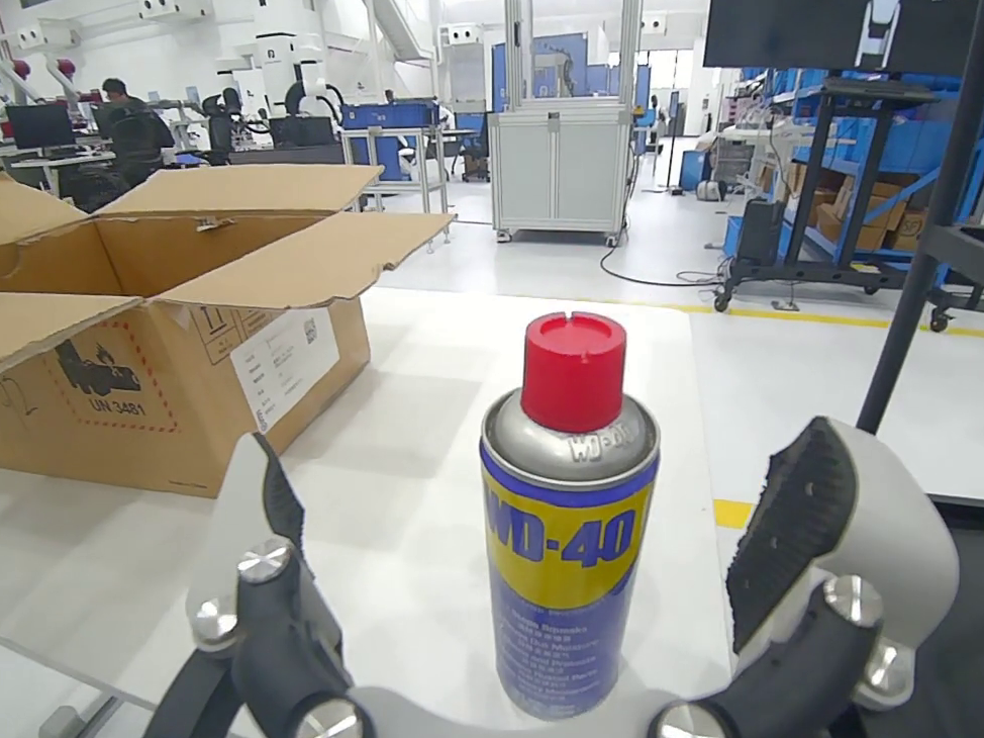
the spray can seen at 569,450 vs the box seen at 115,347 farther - the box
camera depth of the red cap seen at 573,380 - 15 cm
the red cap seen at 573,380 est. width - 3 cm
